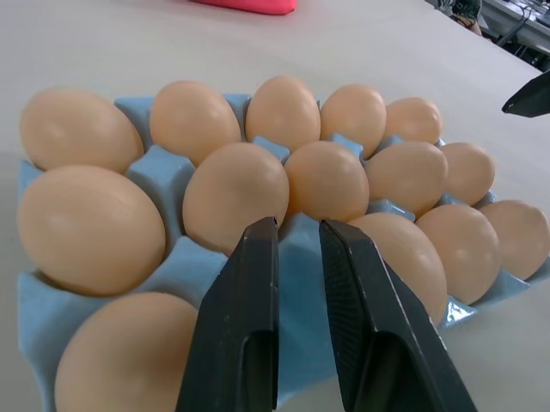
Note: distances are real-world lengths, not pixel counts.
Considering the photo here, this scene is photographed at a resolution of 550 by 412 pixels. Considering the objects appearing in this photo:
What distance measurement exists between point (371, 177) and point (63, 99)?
13.0cm

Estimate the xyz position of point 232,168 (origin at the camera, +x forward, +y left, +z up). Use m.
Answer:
(0.120, 0.014, 0.014)

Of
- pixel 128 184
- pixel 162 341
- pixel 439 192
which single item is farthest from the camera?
pixel 439 192

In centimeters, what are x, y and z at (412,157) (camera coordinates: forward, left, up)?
(15.4, -6.3, 2.3)

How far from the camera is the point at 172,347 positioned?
81mm

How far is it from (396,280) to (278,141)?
100 millimetres

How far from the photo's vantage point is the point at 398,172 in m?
0.15

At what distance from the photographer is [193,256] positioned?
11.0 cm

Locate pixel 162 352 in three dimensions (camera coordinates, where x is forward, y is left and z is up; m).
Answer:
(0.080, 0.026, -0.034)

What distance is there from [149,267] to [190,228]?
0.02 meters

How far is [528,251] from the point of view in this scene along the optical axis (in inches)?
6.05

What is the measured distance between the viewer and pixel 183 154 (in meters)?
0.14

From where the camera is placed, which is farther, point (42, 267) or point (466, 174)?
point (466, 174)

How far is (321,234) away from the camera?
104 millimetres

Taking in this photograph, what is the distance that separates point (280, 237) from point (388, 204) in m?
0.06

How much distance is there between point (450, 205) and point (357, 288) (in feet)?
0.36

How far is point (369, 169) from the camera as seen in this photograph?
0.527 feet

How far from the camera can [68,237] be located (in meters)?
0.09

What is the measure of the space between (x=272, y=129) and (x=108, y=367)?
11.2cm

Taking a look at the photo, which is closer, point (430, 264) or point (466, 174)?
point (430, 264)

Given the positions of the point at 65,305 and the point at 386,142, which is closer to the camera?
the point at 65,305

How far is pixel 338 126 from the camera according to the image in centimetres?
16.8

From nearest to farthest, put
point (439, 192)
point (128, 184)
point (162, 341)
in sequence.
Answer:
point (162, 341) → point (128, 184) → point (439, 192)
